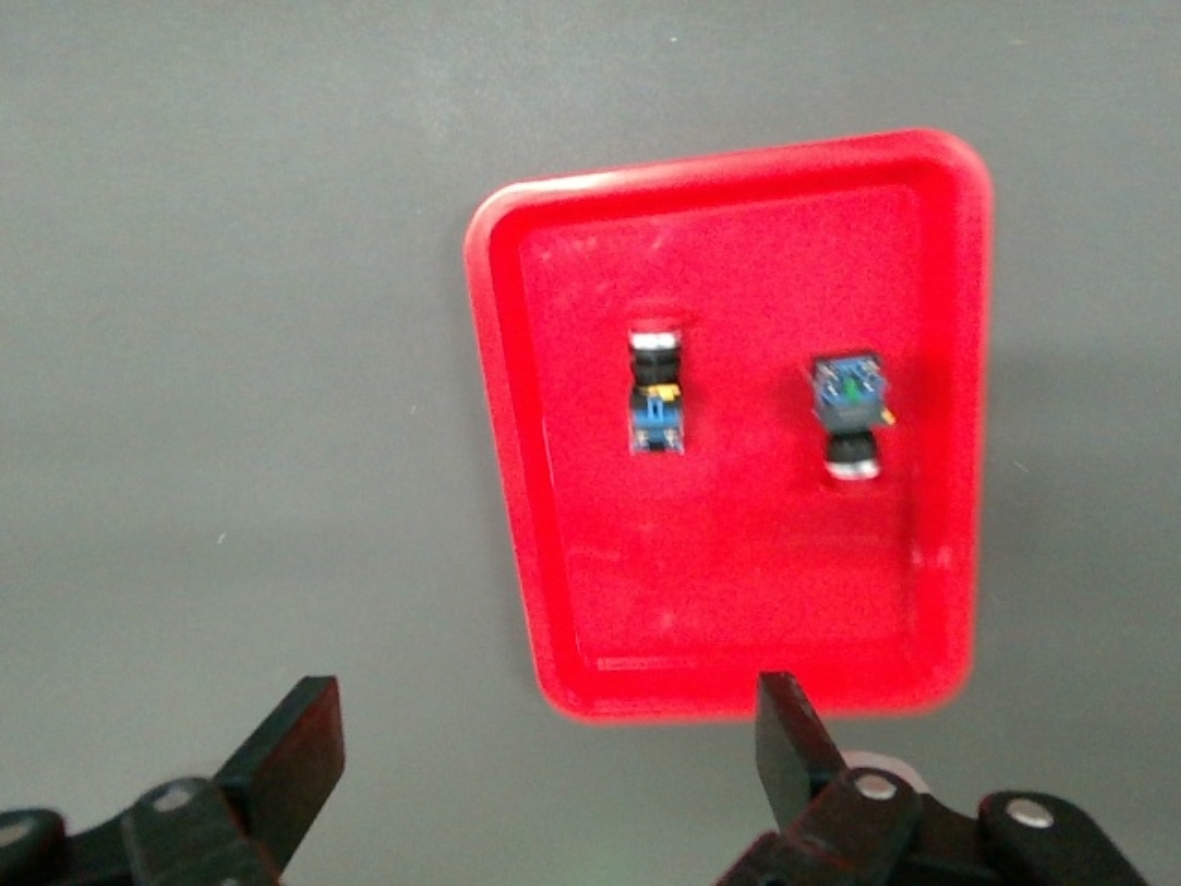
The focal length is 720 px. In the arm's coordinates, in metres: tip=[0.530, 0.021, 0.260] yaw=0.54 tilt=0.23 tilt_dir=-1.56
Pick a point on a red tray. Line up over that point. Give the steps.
Red tray: pixel (707, 567)
Spot straight below the gripper: (628, 441)
Error right in the picture ~ 0.048 m
Error up in the picture ~ -0.094 m
Picture right, in the arm's axes = (cos(yaw), sin(yaw)) = (cos(0.54), sin(0.54)) = (0.858, 0.514)
Picture up, in the arm's axes = (-sin(yaw), cos(yaw)) = (-0.514, 0.858)
Move = error right * picture right + error up * picture up = 0.048 * (0.858, 0.514) + (-0.094) * (-0.514, 0.858) = (0.089, -0.056) m
New position = tip + move = (0.530, 0.021) + (0.089, -0.056) = (0.619, -0.035) m
Distance to move = sqrt(0.089**2 + (-0.056)**2) = 0.105 m
Lined up before moving (within 0.02 m)? 0.105 >= 0.02, so no
